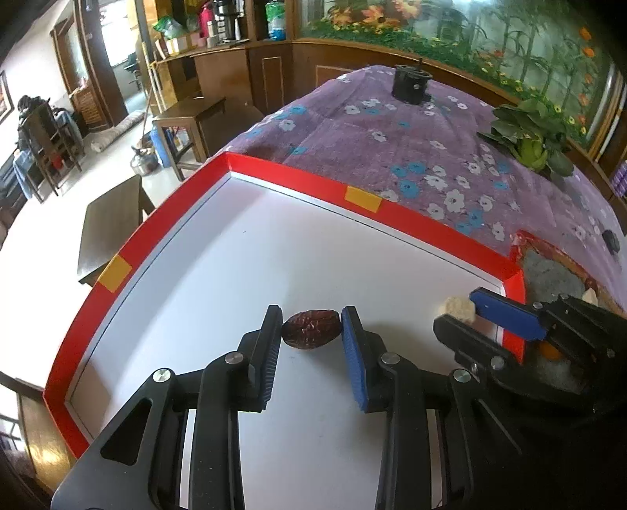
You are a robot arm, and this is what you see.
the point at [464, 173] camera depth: 22 cm.
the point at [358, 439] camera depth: 10 cm.
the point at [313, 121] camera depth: 26 cm.
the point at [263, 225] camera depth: 17 cm.
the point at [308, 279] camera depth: 15 cm.
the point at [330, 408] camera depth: 11 cm.
